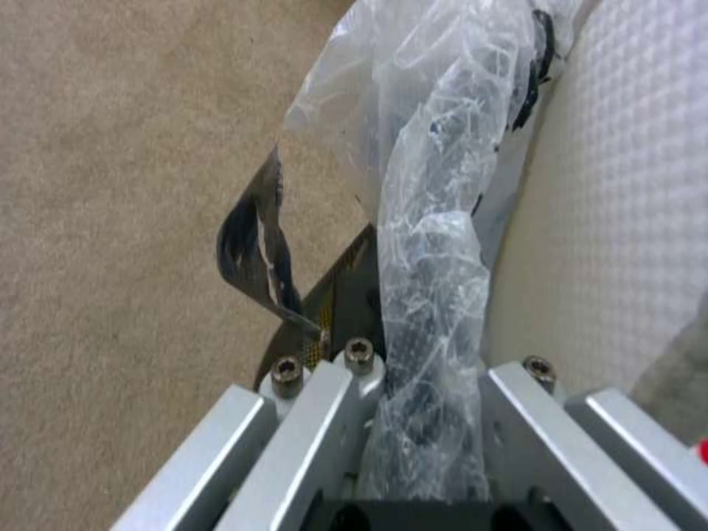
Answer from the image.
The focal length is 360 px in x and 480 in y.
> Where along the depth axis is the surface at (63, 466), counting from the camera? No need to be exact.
35 centimeters
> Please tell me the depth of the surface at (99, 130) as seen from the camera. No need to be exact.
50 centimeters
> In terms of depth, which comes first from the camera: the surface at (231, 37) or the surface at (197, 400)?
the surface at (197, 400)
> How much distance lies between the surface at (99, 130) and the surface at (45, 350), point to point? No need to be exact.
24 centimeters
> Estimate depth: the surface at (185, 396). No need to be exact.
41 centimeters
